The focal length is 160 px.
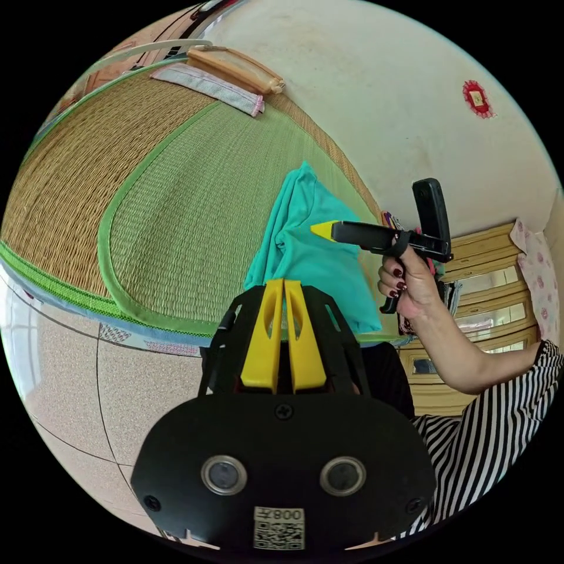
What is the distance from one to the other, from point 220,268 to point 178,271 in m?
0.056

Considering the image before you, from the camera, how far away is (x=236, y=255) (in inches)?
9.17

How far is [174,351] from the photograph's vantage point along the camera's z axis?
61.6 cm

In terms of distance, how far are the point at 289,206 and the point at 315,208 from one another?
89mm

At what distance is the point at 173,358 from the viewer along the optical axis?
60.7 centimetres

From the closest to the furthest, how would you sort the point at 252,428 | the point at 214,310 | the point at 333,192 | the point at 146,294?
1. the point at 252,428
2. the point at 146,294
3. the point at 214,310
4. the point at 333,192

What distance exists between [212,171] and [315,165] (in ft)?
1.451

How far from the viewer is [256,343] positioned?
77mm

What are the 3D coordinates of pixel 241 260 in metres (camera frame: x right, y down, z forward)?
(-0.064, -0.039, 0.237)

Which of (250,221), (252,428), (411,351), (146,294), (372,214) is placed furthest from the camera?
(411,351)

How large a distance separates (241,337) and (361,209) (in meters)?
0.909

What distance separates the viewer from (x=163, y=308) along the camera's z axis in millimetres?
151

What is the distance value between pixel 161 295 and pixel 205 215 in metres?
0.125

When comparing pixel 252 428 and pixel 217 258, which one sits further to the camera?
pixel 217 258

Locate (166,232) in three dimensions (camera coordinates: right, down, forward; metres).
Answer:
(-0.143, -0.066, 0.164)

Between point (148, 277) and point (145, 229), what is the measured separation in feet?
0.185

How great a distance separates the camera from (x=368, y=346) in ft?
2.076

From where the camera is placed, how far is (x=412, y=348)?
1552mm

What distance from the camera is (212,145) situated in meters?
0.225

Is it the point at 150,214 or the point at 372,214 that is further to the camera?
the point at 372,214

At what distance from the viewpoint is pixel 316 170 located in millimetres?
495

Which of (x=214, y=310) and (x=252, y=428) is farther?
(x=214, y=310)

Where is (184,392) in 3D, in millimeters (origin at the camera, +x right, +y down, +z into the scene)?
(-472, 496, 596)
